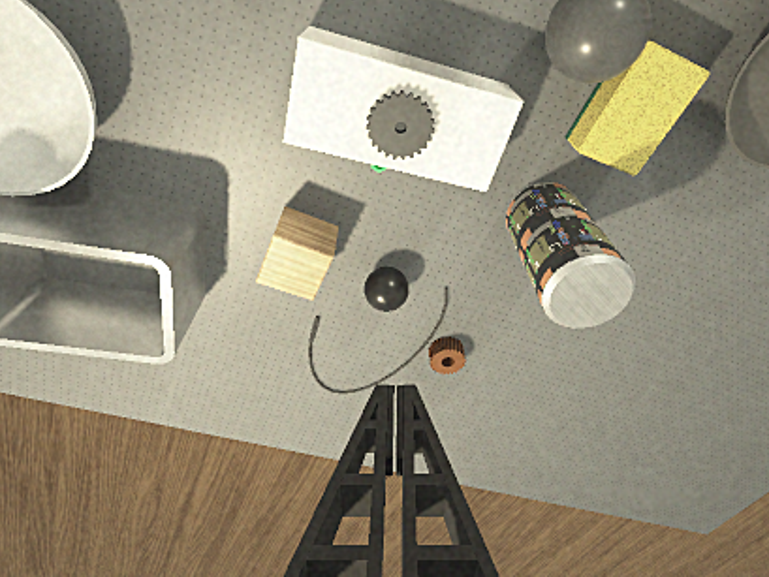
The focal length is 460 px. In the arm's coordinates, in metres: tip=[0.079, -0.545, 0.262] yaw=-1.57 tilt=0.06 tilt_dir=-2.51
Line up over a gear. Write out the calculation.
Gear: at (401, 113)
Spot straight below the gripper: (388, 138)
Error right in the image ≈ 0.008 m
Error up in the image ≈ 0.018 m
Image right, in the arm's axes = (cos(yaw), sin(yaw)) = (cos(-1.57), sin(-1.57)) = (0.001, -1.000)
Image up, in the arm's axes = (-sin(yaw), cos(yaw)) = (1.000, 0.001)
Move = error right × image right + error up × image up = 0.008 × (0.001, -1.000) + 0.018 × (1.000, 0.001) = (0.018, -0.008) m
New position = tip + move = (0.079, -0.545) + (0.018, -0.008) = (0.097, -0.553) m
Length of the move = √(0.018² + (-0.008)²) = 0.01970 m
Already lined up (within 0.02 m)? 0.01970 < 0.02, so yes
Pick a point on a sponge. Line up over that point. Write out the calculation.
Sponge: at (636, 109)
Spot straight below the gripper: (388, 138)
Error right in the image ≈ 0.184 m
Error up in the image ≈ 0.016 m
Image right, in the arm's axes = (cos(yaw), sin(yaw)) = (cos(-1.57), sin(-1.57)) = (0.001, -1.000)
Image up, in the arm's axes = (-sin(yaw), cos(yaw)) = (1.000, 0.001)
Move = error right × image right + error up × image up = 0.184 × (0.001, -1.000) + 0.016 × (1.000, 0.001) = (0.016, -0.184) m
New position = tip + move = (0.079, -0.545) + (0.016, -0.184) = (0.095, -0.729) m
Length of the move = √(0.016² + (-0.184)²) = 0.185 m
Already lined up (within 0.02 m)? 0.185 ≥ 0.02, so no
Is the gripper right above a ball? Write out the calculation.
Ball: at (386, 288)
Spot straight below the gripper: (388, 138)
Error right in the image ≈ -0.001 m
Error up in the image ≈ -0.148 m
Image right, in the arm's axes = (cos(yaw), sin(yaw)) = (cos(-1.57), sin(-1.57)) = (0.001, -1.000)
Image up, in the arm's axes = (-sin(yaw), cos(yaw)) = (1.000, 0.001)
Move = error right × image right + error up × image up = -0.001 × (0.001, -1.000) + (-0.148) × (1.000, 0.001) = (-0.148, 0.001) m
New position = tip + move = (0.079, -0.545) + (-0.148, 0.001) = (-0.069, -0.544) m
Length of the move = √((-0.148)² + 0.001²) = 0.148 m
Lined up (within 0.02 m)? 0.148 ≥ 0.02, so no
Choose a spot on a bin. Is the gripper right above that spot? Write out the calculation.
Bin: at (81, 286)
Spot straight below the gripper: (388, 138)
Error right in the image ≈ -0.287 m
Error up in the image ≈ -0.167 m
Image right, in the arm's axes = (cos(yaw), sin(yaw)) = (cos(-1.57), sin(-1.57)) = (0.001, -1.000)
Image up, in the arm's axes = (-sin(yaw), cos(yaw)) = (1.000, 0.001)
Move = error right × image right + error up × image up = -0.287 × (0.001, -1.000) + (-0.167) × (1.000, 0.001) = (-0.167, 0.287) m
New position = tip + move = (0.079, -0.545) + (-0.167, 0.287) = (-0.088, -0.258) m
Length of the move = √((-0.167)² + 0.287²) = 0.332 m
Lined up (within 0.02 m)? 0.332 ≥ 0.02, so no
